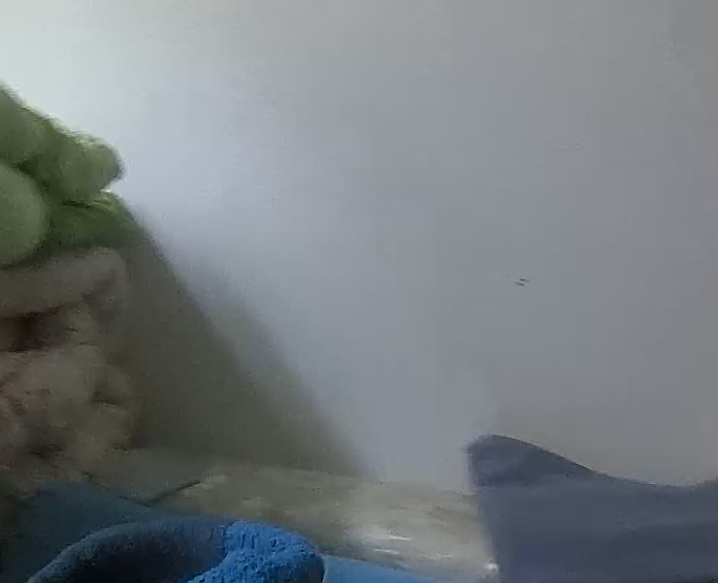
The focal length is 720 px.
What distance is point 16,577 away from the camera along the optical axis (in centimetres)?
39.1

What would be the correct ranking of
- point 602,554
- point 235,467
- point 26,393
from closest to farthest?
point 26,393
point 602,554
point 235,467

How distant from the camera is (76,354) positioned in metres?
0.548

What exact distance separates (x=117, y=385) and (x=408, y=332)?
0.296m

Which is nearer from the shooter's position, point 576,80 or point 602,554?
point 602,554

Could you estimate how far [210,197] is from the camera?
0.758 metres

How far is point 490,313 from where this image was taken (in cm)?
72.6

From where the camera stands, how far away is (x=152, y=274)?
76.8 centimetres

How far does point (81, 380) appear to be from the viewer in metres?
0.529

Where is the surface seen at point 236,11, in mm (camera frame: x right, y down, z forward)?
(-124, -312, 746)

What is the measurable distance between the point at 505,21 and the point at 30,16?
54.7cm

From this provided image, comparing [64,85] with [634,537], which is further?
[64,85]

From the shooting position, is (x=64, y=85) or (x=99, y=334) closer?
(x=99, y=334)

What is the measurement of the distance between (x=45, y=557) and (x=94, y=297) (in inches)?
11.50

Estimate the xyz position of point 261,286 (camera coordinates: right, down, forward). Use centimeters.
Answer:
(-10.1, -0.6, 75.3)

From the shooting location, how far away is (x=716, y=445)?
69.0 cm

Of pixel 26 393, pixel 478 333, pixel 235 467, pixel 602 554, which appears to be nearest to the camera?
pixel 26 393

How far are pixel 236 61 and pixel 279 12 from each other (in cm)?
7.2

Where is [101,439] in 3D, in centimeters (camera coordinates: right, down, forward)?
(-22.2, 12.4, 58.8)

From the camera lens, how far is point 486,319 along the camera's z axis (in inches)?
28.60

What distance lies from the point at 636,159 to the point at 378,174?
0.266 m

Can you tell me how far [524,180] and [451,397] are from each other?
9.19 inches

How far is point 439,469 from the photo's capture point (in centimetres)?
73.0
